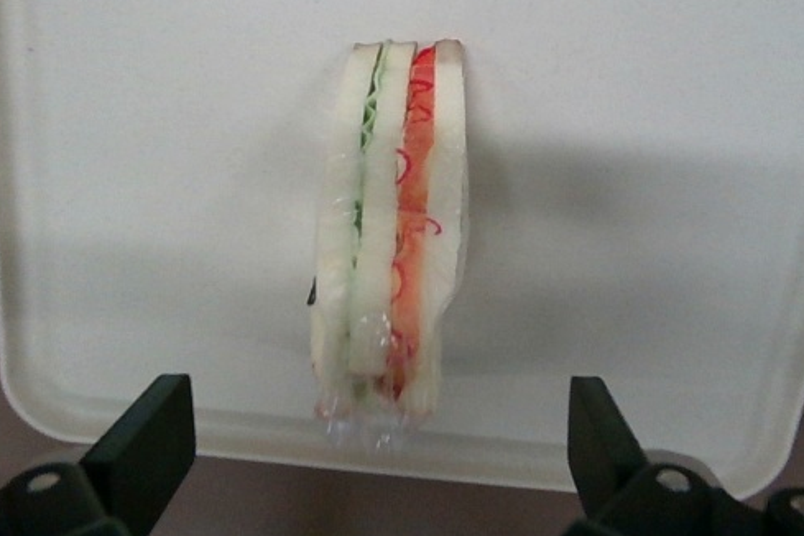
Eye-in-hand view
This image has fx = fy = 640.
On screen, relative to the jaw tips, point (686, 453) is lower.
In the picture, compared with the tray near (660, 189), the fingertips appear lower.
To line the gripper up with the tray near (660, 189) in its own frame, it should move 4 inches to the right and 1 inch up.
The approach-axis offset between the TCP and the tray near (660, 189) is 5 inches.
